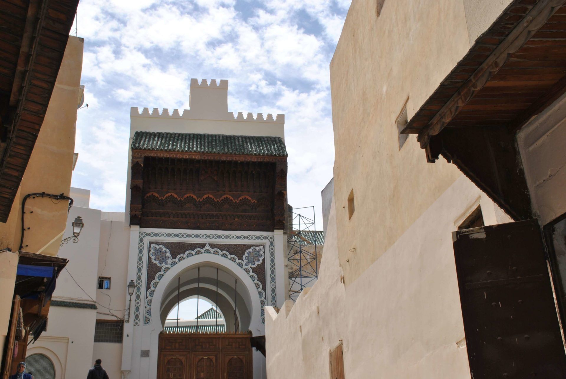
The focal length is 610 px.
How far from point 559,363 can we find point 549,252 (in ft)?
1.61

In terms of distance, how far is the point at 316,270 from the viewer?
14852 mm

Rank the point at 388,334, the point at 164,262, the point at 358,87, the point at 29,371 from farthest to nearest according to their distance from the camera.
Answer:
the point at 164,262, the point at 29,371, the point at 358,87, the point at 388,334

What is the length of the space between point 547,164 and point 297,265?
1212 centimetres

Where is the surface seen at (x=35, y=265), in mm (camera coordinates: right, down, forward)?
(-2712, 826, 6691)

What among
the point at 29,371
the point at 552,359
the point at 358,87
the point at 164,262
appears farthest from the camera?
the point at 164,262

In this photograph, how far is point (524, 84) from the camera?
2.68 meters

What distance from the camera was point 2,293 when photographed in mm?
5965

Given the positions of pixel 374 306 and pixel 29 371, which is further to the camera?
pixel 29 371

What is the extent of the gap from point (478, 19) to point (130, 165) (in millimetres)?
12017

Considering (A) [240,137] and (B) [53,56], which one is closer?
(B) [53,56]

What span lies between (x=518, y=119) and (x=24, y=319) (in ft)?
22.8

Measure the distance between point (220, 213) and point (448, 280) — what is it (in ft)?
35.3

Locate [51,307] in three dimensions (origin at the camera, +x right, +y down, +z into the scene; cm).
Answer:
(-463, 236, 1222)

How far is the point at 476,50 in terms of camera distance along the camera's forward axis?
2396 mm

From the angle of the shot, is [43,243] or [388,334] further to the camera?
[43,243]

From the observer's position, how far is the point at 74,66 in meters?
8.09

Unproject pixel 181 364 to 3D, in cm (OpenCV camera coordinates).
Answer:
(-215, 372, 1298)

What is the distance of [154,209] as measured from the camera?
46.2 ft

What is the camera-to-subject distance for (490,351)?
2.65m

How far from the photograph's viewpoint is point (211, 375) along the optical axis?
13.0 m

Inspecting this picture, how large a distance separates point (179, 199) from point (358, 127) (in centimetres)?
860

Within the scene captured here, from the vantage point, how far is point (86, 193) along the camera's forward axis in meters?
17.4
